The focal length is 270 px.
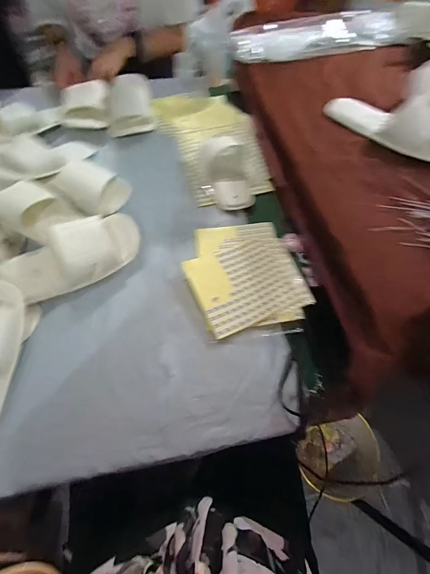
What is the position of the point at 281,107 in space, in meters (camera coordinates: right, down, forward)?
(0.153, -0.414, 0.628)

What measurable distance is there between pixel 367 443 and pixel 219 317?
0.695 m

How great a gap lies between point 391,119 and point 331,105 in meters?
0.124

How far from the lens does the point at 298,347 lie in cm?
46.9

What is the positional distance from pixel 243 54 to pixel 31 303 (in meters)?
0.761

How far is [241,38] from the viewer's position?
0.664 meters

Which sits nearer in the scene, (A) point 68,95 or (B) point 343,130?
(B) point 343,130

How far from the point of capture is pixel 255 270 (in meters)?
0.528

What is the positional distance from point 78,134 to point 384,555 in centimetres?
149.7

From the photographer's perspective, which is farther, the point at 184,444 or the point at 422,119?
the point at 422,119

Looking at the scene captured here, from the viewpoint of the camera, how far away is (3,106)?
0.611 metres

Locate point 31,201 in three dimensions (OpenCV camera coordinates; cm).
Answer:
(-34.5, -16.1, 50.5)

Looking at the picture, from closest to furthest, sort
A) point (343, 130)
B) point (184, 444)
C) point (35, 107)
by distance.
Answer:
point (184, 444), point (343, 130), point (35, 107)

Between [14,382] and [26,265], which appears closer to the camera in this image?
[14,382]

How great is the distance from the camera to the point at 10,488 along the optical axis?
380mm

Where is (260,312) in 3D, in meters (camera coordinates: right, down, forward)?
(0.080, 0.045, 0.489)

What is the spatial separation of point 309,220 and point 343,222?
85mm

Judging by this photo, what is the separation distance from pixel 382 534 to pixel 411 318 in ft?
2.928

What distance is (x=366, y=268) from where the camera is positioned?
0.491 metres

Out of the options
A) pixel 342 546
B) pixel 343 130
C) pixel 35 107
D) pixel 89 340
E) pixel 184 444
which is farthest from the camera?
pixel 342 546

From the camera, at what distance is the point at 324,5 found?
1.318m

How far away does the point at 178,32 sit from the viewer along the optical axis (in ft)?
2.680

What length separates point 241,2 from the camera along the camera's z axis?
0.917m
